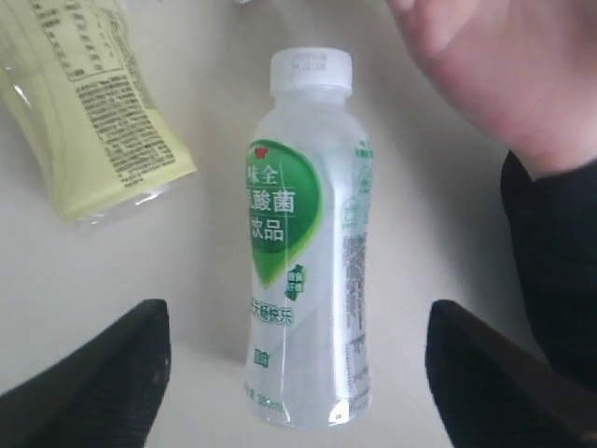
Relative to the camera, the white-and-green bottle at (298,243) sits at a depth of 8.0 inches.
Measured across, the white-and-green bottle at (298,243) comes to 2.2 inches.
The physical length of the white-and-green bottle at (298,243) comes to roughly 6.7 inches.
